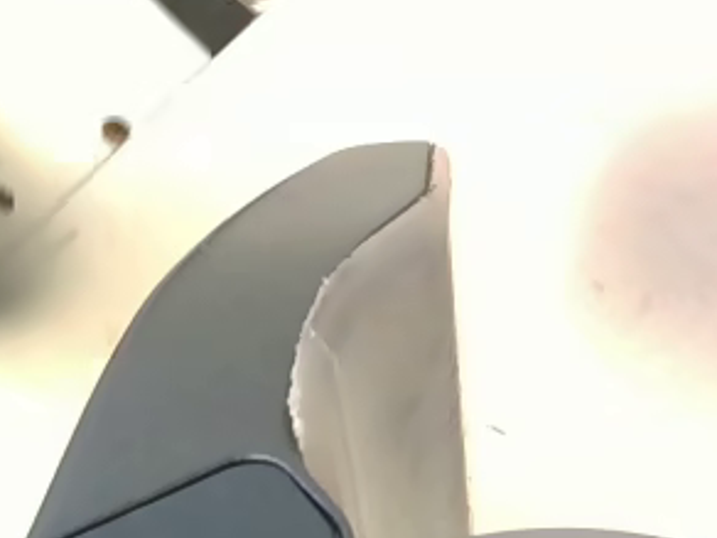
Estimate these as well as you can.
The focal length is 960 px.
- Distance from camera to the point at x=612, y=357: does it exceed 42 centimetres?
A. Yes B. No
- B
- Distance from the point at x=84, y=308 to the point at x=573, y=286?
A. 24.6 centimetres B. 10.2 centimetres C. 15.8 centimetres
- C
- Straight-line distance, the point at x=612, y=357 to the point at x=261, y=158?
A. 32.3 centimetres B. 16.1 centimetres C. 11.4 centimetres D. 22.8 centimetres
- C
- Does the point at x=261, y=158 sit beyond the 10 centimetres mark from the camera?
A. Yes B. No
- A
- how far away is the point at x=573, y=286 from the camera in this shot
A. 26.0 centimetres B. 37.8 centimetres
- A
- Estimate the camera's range to the point at x=708, y=227.
A. 48.7 centimetres B. 23.8 centimetres
- B
